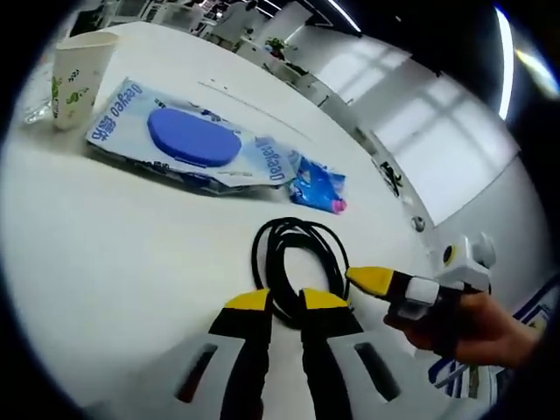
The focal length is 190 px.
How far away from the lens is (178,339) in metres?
0.074

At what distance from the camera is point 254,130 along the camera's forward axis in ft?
0.876

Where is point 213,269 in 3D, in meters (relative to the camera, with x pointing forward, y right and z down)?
(0.118, -0.051, 0.043)

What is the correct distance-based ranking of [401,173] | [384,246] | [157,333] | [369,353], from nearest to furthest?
[369,353] < [157,333] < [384,246] < [401,173]

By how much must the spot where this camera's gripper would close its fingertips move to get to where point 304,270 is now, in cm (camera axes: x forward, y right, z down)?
(5.2, 2.1, 1.1)

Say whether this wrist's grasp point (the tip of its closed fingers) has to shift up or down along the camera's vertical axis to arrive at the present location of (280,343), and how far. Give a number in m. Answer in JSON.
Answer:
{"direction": "down", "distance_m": 0.052}

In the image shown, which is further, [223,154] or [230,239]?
[223,154]

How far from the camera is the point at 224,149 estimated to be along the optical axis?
6.81 inches

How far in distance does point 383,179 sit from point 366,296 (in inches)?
43.56

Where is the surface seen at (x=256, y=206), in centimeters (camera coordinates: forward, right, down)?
(18.2, -2.9, -0.3)

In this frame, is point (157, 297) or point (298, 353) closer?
point (157, 297)

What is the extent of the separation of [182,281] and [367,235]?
336 millimetres

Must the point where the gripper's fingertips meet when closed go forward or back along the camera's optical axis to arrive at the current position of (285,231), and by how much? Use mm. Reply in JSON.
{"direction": "forward", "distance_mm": 63}

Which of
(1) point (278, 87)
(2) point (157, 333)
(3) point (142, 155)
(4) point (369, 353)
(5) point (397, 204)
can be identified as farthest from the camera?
(5) point (397, 204)

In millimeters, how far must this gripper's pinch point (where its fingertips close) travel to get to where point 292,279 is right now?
39

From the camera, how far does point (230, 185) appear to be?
152mm

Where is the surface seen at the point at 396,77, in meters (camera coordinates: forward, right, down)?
(2.220, 1.960, -2.332)

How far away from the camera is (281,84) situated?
703 mm

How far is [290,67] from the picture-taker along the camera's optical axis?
2.744 meters

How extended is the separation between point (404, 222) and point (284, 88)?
0.884m

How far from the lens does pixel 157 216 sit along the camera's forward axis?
0.108 meters

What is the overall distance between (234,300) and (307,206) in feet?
0.570

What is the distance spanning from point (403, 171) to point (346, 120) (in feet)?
3.961

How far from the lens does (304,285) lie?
16.6 cm

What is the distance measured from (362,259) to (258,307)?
23.7cm

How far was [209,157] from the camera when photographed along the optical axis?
0.501 ft

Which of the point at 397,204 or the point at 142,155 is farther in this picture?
the point at 397,204
